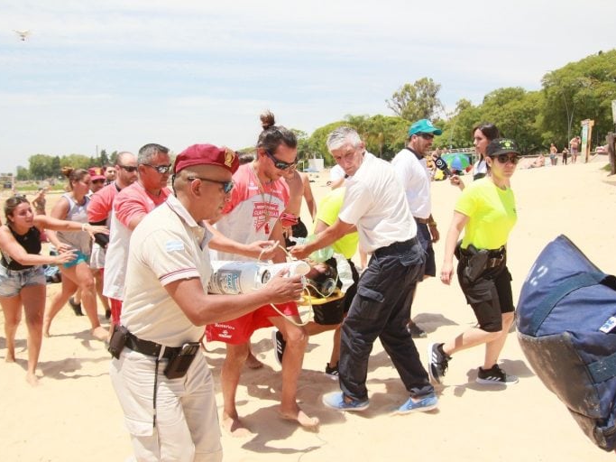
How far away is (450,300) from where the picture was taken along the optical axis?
24.5 ft

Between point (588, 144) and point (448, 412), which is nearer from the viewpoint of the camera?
point (448, 412)

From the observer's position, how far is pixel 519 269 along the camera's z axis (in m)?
8.57

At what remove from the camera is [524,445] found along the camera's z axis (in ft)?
12.0

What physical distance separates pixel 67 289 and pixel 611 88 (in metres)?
44.3

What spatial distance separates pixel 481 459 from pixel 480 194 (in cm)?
211

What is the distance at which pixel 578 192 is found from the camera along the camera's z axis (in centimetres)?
1480

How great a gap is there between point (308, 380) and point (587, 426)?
3352mm

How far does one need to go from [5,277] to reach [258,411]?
128 inches

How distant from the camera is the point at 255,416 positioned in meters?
4.38

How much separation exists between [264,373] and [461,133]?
61.4m

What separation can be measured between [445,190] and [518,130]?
35593mm

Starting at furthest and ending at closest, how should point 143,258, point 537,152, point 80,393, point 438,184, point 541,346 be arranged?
point 537,152, point 438,184, point 80,393, point 143,258, point 541,346

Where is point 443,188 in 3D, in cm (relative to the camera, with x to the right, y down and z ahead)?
(606, -192, 2317)

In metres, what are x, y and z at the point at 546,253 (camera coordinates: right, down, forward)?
(1.02, 0.09, 2.22)

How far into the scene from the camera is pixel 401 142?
6849 cm

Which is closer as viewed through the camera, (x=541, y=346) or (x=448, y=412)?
(x=541, y=346)

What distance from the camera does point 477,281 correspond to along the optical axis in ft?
14.5

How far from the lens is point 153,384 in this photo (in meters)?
2.52

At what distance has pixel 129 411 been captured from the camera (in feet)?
8.42

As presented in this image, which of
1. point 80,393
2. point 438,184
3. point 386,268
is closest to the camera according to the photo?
point 386,268

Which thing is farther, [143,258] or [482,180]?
[482,180]

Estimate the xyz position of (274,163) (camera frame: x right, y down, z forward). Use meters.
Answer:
(-0.26, -0.53, 4.08)
